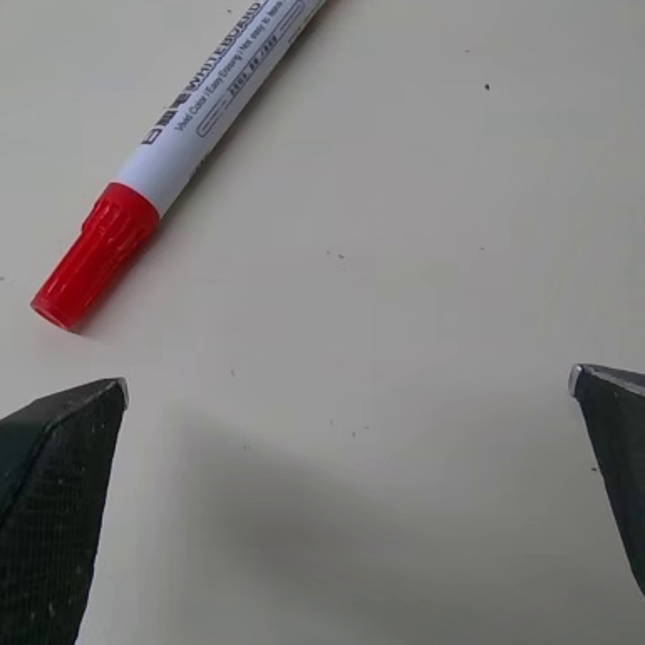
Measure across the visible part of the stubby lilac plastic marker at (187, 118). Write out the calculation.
Real size ≈ 1.4 cm
Endpoints: (170, 106), (217, 141)
Size in the image = √((217 − 170)² + (141 − 106)²) = 59 px
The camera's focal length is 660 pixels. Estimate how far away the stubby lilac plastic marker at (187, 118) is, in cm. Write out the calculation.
Distance from the camera = focal length × real size ÷ size in the image = 660 × 1.4 ÷ 59 = 15.7 cm
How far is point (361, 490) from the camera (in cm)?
11.8
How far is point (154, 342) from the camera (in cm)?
13.9
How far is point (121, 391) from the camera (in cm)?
9.8
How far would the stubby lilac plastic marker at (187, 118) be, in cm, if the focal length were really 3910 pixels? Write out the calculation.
Distance from the camera = focal length × real size ÷ size in the image = 3910 × 1.4 ÷ 59 = 92.8 cm
